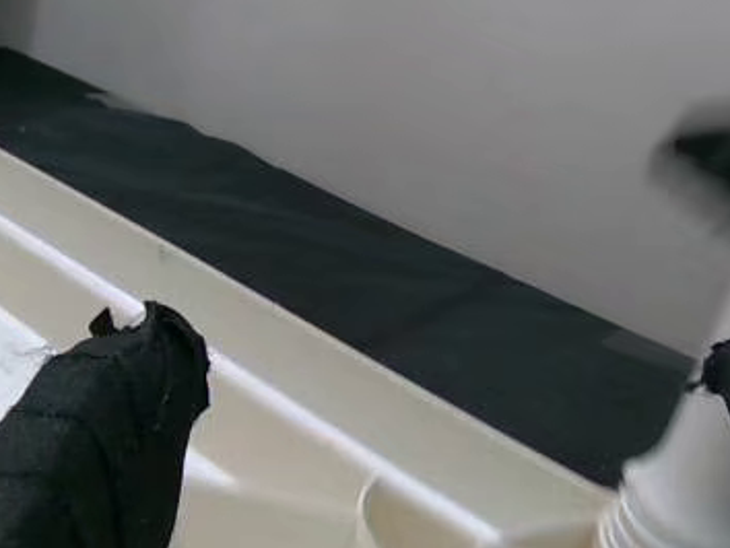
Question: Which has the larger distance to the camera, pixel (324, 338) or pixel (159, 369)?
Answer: pixel (324, 338)

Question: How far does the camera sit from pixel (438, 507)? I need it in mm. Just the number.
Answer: 259

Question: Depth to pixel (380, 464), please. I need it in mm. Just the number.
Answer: 276

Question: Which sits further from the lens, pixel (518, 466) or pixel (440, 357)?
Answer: pixel (440, 357)

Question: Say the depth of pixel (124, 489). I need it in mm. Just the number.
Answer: 78

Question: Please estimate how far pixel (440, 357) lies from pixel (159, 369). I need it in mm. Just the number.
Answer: 325

